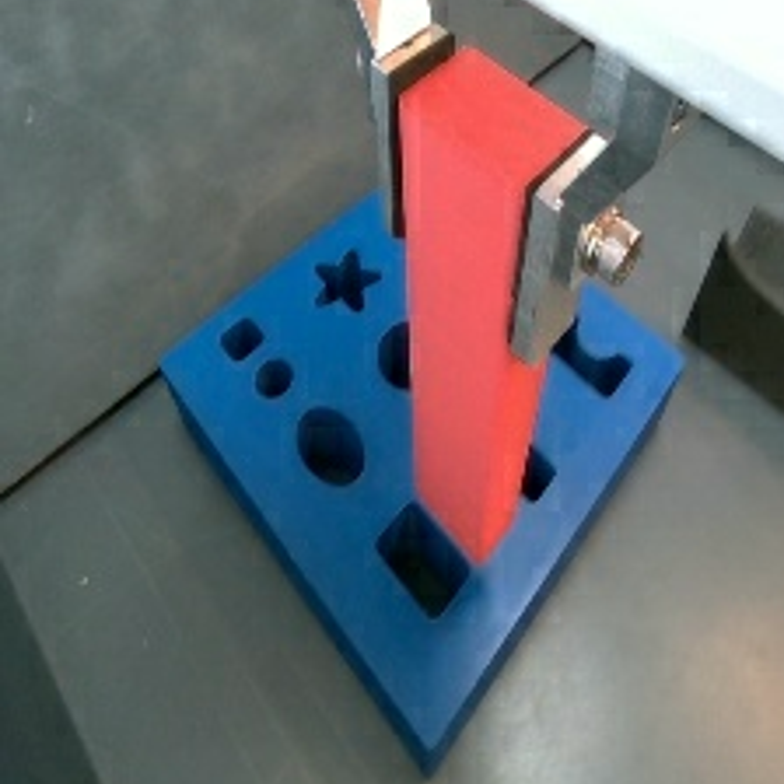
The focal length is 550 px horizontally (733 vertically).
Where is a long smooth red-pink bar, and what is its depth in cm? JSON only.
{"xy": [474, 134], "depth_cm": 12.2}
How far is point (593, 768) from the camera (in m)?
0.270
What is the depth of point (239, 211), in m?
0.407
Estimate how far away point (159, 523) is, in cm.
32.9
